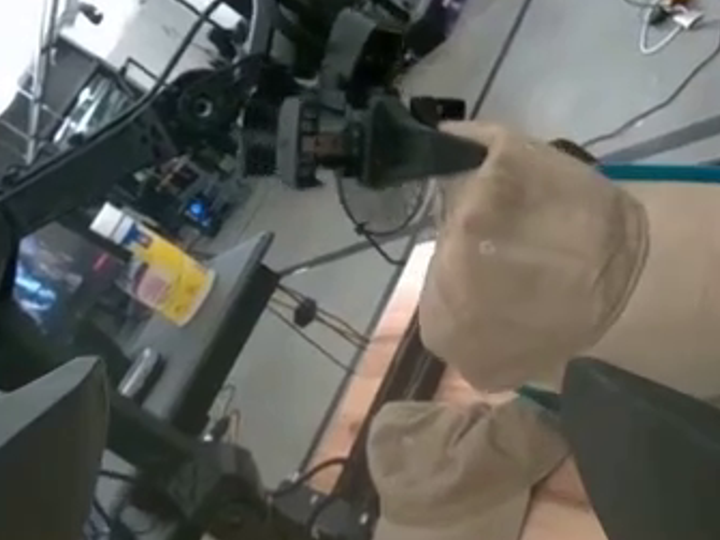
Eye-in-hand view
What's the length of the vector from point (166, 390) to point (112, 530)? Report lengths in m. 0.234 m.
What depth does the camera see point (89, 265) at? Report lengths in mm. 975 mm.
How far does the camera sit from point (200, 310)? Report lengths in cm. 111.9 cm.
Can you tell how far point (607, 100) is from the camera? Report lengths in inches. 103.9 in.
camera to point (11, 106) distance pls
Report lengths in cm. 450.0 cm.
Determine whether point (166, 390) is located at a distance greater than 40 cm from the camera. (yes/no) Yes.
